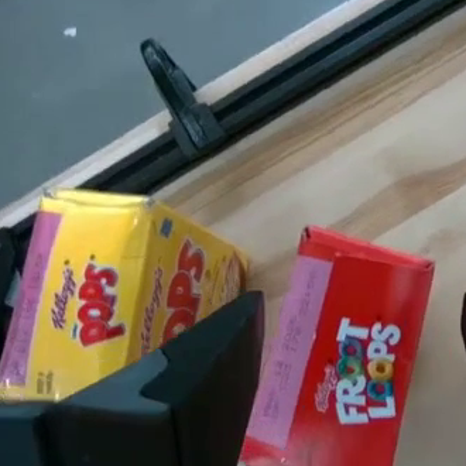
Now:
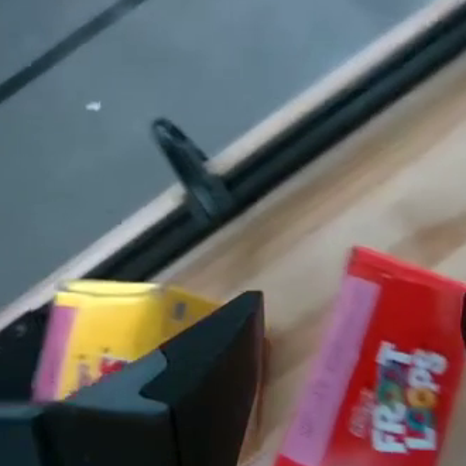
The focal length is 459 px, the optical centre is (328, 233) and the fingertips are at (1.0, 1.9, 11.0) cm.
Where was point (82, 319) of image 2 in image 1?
[67, 226]
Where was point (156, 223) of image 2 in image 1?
[140, 149]
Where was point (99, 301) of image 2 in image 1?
[85, 210]
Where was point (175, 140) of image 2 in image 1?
[165, 65]
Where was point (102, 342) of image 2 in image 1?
[87, 250]
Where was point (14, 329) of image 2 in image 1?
out of view
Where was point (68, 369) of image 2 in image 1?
[52, 273]
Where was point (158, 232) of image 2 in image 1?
[143, 158]
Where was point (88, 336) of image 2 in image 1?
[73, 243]
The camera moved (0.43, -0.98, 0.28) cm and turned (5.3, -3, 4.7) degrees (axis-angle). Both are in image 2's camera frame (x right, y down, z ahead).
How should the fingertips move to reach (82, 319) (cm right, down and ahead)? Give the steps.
Same point in image 1: (67, 226)
Lens distortion: small
Without the rotation = (67, 226) rotated by (-5.3, 3, -4.7) degrees = (99, 288)
Disparity in y = 288 - 319 = -31 px
Pixels from centre = 288 - 233 = 55 px
Depth = (focal length * move down - pixels from centre * move ahead) / disparity = (459 * (-0.98) - 55 * 0.28) / (-31) = (-449.82 - 15.4) / (-31) = -465.22 / (-31) = 15.0 cm
Right of the camera = (x - centre x) * depth / focal length = (82 - 328) * 15.0 / 459 = -8.0 cm
Down from the camera = (y - centre y) * depth / focal length = (319 - 233) * 15.0 / 459 = 2.8 cm
Offset = (right, down, depth) - fingertips = (-8.0, 2.8, 15.0) - (1.0, 1.9, 11.0) = (-9.0, 0.9, 4.0) cm
Between the fingers? no
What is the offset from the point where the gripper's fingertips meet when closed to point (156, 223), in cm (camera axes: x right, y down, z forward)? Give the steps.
Same point in image 1: (140, 149)
Lens distortion: small, but the shift is too small to rely on once the turn is undone
Depth by eye: about 26.8 cm
Right of the camera = (x - centre x) * depth / focal length = (156 - 328) * 26.8 / 459 = -10.0 cm
Down from the camera = (y - centre y) * depth / focal length = (223 - 233) * 26.8 / 459 = -0.6 cm
Offset = (right, down, depth) - fingertips = (-10.0, -0.6, 26.8) - (1.0, 1.9, 11.0) = (-11.0, -2.5, 15.8) cm
Between the fingers? no
